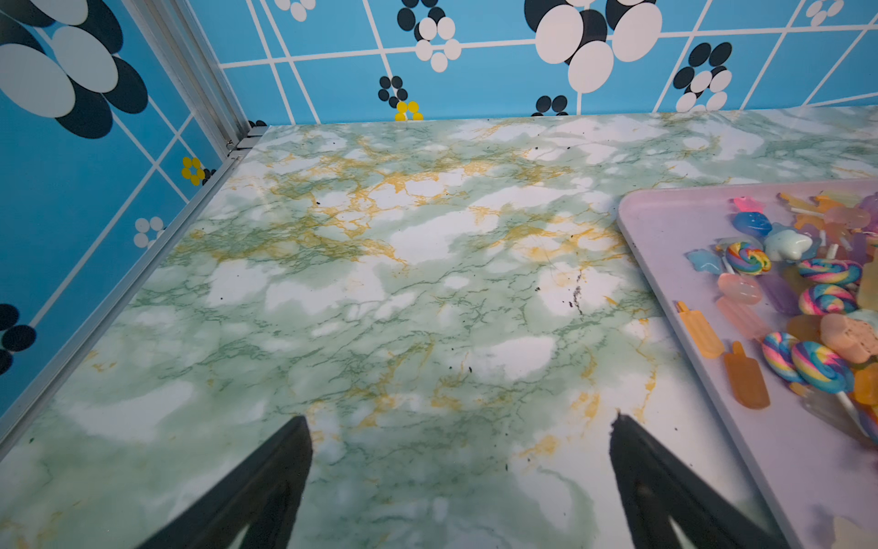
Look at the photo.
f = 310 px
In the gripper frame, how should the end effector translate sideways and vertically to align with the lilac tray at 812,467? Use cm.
Right by 17.2 cm; down by 6.3 cm.
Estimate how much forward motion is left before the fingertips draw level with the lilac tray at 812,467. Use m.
0.026 m.
